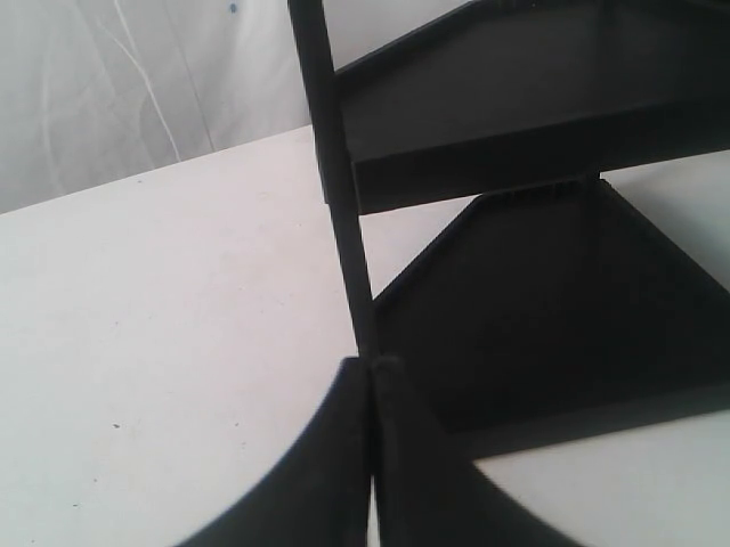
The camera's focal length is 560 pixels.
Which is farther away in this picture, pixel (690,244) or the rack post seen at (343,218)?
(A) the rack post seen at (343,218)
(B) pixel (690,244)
(B) pixel (690,244)
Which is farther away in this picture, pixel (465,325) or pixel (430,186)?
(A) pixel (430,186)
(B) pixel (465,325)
(B) pixel (465,325)
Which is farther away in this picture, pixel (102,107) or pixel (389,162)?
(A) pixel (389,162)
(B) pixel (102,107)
(B) pixel (102,107)
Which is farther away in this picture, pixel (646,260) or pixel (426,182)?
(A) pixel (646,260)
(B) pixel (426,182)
(A) pixel (646,260)
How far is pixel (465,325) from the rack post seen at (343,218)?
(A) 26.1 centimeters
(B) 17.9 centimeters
(B) 17.9 centimeters
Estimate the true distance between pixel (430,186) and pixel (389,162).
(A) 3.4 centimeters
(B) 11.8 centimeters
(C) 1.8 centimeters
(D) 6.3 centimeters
(C) 1.8 centimeters
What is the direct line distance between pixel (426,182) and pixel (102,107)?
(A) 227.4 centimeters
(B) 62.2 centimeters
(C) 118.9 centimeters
(B) 62.2 centimeters
